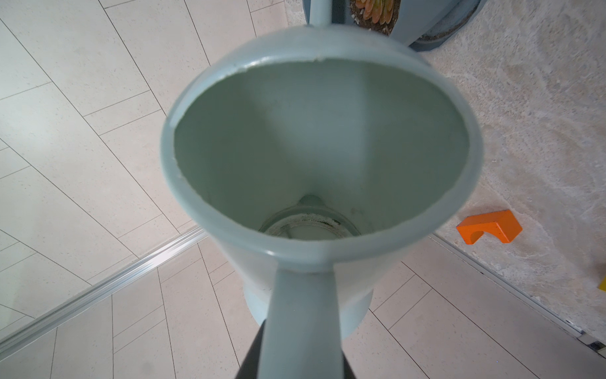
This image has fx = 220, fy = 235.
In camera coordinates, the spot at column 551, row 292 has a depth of 28.8 cm.
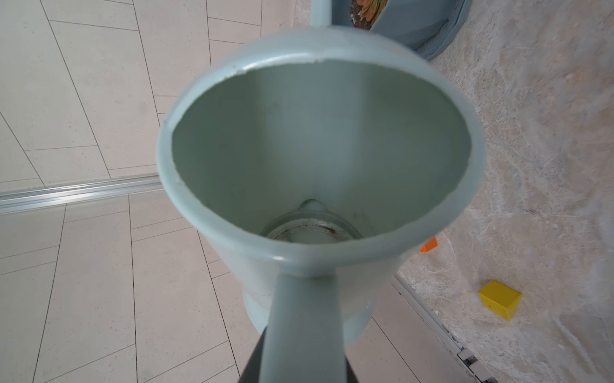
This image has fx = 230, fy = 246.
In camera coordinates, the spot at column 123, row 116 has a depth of 49.6 cm.
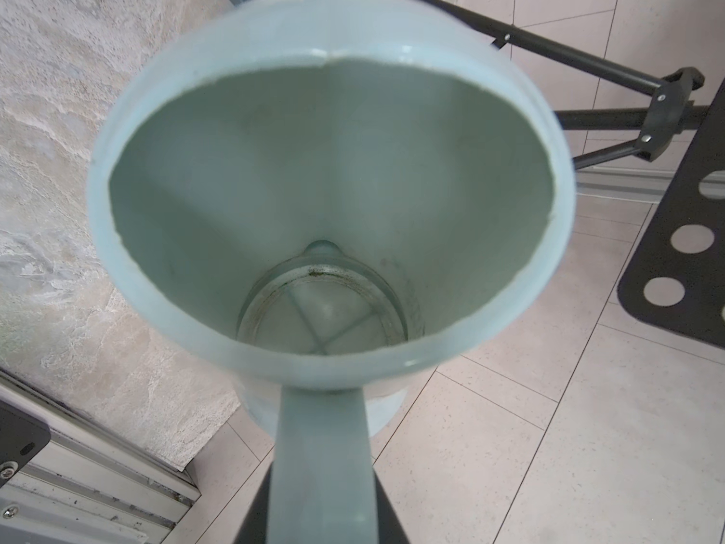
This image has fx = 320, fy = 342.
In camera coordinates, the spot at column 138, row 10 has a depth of 23.2 cm.
